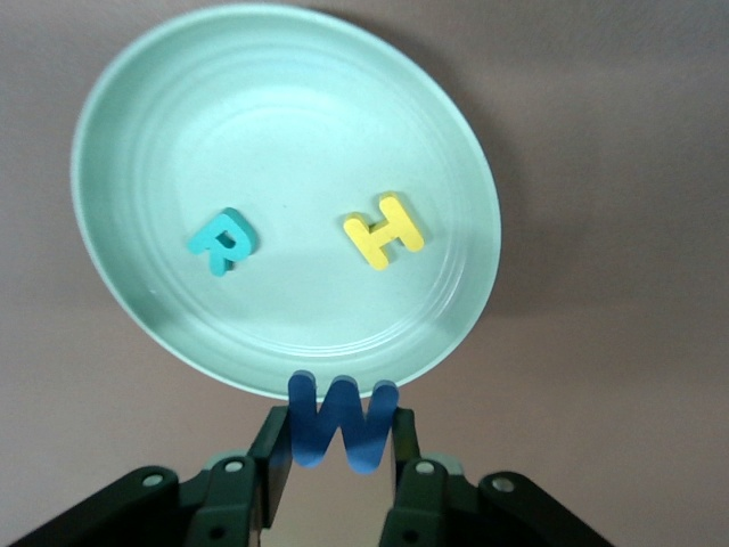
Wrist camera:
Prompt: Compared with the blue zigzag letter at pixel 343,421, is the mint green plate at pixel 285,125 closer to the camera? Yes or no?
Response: No.

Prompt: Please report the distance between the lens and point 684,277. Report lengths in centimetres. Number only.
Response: 22.3

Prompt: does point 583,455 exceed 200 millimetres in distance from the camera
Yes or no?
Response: Yes.

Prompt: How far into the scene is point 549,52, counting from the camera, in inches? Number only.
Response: 7.0

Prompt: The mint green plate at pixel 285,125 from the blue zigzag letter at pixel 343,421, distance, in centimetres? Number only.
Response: 13.0

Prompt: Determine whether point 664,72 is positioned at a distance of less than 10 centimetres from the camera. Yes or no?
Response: No.

